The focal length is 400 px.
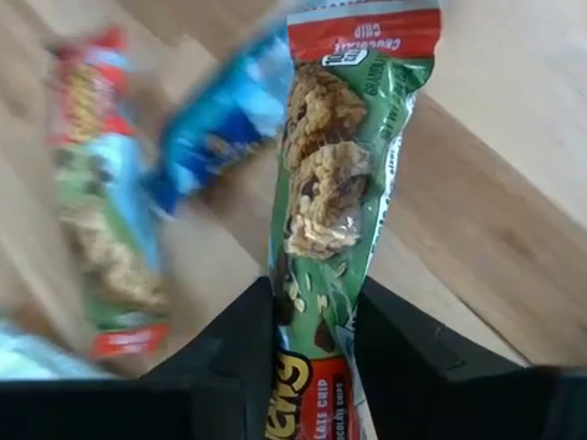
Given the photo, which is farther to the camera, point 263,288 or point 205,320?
point 205,320

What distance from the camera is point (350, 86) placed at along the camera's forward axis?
8.7 centimetres

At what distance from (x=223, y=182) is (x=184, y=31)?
0.070m

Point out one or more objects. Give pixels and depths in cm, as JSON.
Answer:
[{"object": "red-and-green bar", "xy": [107, 209], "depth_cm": 14.9}, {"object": "green-wrapped bar", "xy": [336, 184], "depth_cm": 8.5}]

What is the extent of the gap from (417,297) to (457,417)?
8.9 cm

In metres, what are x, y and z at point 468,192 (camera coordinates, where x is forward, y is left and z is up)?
(0.141, -0.060, 0.010)

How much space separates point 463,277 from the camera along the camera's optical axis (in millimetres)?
139

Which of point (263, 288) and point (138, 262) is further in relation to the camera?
point (138, 262)

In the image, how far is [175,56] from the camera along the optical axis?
0.565 ft

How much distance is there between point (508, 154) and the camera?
0.459ft

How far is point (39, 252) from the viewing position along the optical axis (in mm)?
179

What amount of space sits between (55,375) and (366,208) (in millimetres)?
136

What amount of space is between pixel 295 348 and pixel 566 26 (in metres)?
0.141

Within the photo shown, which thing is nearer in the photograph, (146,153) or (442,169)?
(442,169)

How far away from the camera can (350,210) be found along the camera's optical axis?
86mm

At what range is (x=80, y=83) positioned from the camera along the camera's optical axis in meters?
0.156

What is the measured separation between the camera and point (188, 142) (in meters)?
0.138

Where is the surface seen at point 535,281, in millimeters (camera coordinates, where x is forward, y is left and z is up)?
(134, -78, -20)
